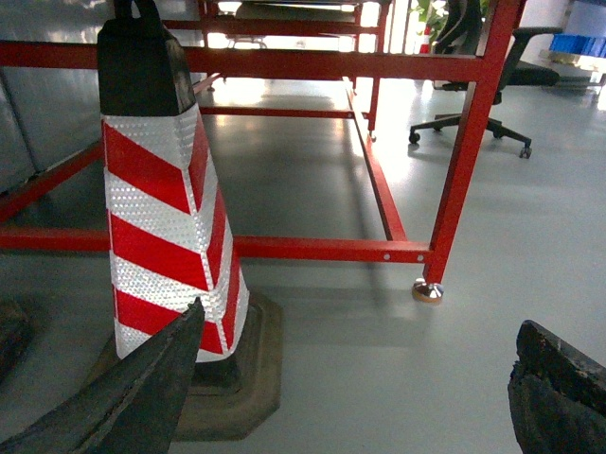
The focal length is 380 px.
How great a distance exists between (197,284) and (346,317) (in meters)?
0.427

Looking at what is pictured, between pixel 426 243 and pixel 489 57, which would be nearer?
pixel 489 57

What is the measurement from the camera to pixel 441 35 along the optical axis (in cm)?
191.1

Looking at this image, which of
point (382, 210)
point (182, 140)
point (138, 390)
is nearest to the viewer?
point (138, 390)

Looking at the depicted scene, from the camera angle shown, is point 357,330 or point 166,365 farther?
point 357,330

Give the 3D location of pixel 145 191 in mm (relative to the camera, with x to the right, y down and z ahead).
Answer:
(-227, -61, 525)

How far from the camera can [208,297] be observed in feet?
1.960

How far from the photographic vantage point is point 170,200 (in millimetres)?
532

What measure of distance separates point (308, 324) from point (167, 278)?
39.3cm

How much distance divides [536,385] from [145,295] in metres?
0.596

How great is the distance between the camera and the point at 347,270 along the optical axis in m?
1.067

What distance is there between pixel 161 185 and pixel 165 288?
0.544 feet

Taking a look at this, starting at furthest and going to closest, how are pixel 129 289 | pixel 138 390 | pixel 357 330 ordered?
pixel 357 330
pixel 129 289
pixel 138 390

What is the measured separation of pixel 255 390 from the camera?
0.697m

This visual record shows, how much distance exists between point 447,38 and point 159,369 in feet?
6.724

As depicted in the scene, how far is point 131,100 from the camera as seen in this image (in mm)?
480

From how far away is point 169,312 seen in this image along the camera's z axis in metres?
0.610

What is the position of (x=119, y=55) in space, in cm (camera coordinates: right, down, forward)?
(-23.1, -22.1, 46.1)

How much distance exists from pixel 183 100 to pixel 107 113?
0.313ft

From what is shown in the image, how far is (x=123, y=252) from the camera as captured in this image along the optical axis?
562 mm

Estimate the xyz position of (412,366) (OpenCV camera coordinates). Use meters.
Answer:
(0.215, 0.274, 0.793)

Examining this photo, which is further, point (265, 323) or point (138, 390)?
point (265, 323)

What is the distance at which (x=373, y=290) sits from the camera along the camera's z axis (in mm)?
994
